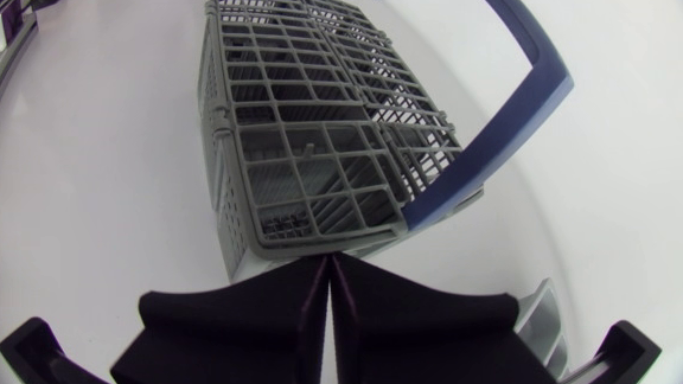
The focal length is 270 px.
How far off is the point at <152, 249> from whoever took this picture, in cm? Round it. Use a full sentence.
Measured from the camera, the point at <152, 249> is 16 centimeters away.

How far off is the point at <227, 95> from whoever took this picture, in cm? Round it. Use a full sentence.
Measured from the camera, the point at <227, 95> is 11 centimeters away.

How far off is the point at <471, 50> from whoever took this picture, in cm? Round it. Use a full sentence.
Measured from the camera, the point at <471, 50> is 54 centimeters away.

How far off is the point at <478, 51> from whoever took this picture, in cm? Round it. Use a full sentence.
Measured from the camera, the point at <478, 51> is 53 centimeters away.

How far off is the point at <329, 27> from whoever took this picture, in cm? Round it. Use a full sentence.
Measured from the camera, the point at <329, 27> is 18 centimeters away.

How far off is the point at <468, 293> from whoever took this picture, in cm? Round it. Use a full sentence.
Measured from the camera, the point at <468, 293> is 28 centimeters away.

